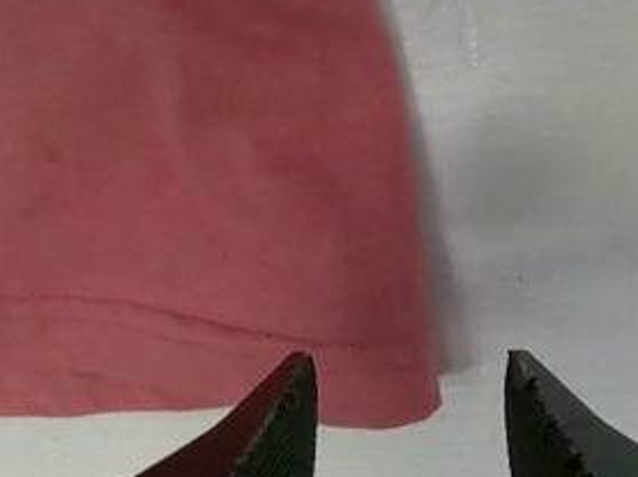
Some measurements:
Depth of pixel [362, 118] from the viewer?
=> ~17.5 cm.
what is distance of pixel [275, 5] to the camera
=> ~17.1 cm.
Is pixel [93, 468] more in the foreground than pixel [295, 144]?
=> Nope.
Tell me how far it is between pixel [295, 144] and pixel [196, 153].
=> ~2.2 cm.
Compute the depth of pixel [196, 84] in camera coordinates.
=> ~18.3 cm.
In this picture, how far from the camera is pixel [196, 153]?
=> ~19.0 cm.
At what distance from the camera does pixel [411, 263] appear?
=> ~18.3 cm.
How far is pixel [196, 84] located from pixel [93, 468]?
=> ~11.3 cm.
